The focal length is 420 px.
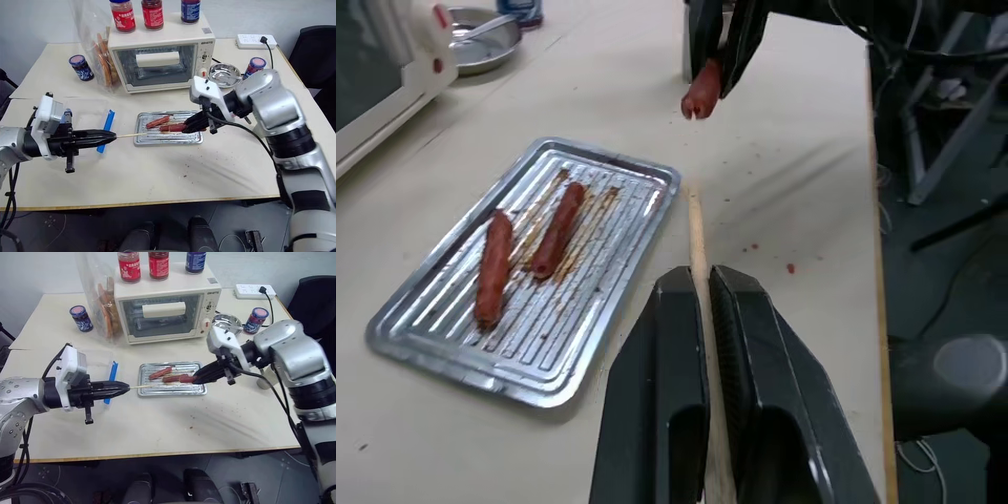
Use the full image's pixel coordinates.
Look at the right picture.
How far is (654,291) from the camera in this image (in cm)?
8.2

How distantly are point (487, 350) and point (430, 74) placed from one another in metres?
0.277

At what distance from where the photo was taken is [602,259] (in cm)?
28.9

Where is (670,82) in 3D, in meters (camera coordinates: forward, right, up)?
(0.480, 0.001, 0.198)

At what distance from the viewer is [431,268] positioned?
0.277 meters

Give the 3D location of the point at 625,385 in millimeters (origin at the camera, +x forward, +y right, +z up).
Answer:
(64, -7, -21)

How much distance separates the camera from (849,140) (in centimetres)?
43.5

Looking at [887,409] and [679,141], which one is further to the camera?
[679,141]

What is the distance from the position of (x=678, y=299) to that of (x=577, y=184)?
269 mm

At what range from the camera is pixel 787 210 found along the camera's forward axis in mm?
353

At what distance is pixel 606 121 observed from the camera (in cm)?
41.5

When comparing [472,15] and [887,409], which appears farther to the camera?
[472,15]

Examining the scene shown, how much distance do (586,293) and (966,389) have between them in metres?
0.364

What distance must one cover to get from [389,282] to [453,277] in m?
0.041

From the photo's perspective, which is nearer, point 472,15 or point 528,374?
point 528,374

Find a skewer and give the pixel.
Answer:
(698, 230)

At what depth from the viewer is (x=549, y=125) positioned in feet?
1.324

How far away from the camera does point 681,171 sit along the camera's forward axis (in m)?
0.372
